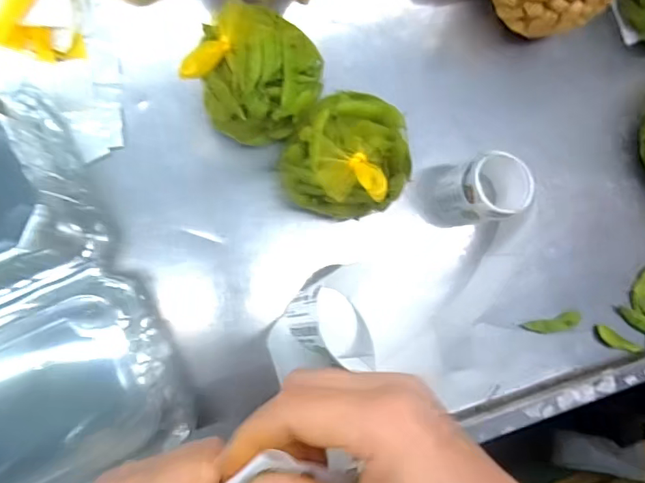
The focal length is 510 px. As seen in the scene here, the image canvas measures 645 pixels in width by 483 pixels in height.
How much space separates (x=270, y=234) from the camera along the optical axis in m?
0.468

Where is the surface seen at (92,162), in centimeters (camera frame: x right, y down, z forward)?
(-20.0, -6.9, 43.6)

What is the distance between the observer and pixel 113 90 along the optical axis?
44.6cm

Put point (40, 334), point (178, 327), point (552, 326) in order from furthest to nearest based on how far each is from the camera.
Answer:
point (552, 326), point (178, 327), point (40, 334)

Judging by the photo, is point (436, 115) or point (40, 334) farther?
point (436, 115)

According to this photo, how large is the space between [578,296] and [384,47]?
31.3 cm

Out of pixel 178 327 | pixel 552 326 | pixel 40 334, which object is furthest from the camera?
pixel 552 326

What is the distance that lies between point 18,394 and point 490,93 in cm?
48.7

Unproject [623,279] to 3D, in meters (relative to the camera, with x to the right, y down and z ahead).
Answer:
(0.305, 0.038, 0.524)

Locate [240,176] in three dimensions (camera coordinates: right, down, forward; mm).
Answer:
(-76, -60, 464)

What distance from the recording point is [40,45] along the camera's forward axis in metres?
0.421

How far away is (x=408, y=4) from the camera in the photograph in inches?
19.53

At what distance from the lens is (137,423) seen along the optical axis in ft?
1.214

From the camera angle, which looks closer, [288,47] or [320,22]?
[288,47]

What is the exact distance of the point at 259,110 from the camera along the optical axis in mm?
404

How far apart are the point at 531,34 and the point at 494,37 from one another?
3.7 cm

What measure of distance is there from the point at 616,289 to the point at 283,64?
398mm

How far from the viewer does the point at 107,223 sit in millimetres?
436

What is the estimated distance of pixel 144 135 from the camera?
0.451 meters

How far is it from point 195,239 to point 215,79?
0.141m

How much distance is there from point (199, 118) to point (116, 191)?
9.8 centimetres

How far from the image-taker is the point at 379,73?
495 mm
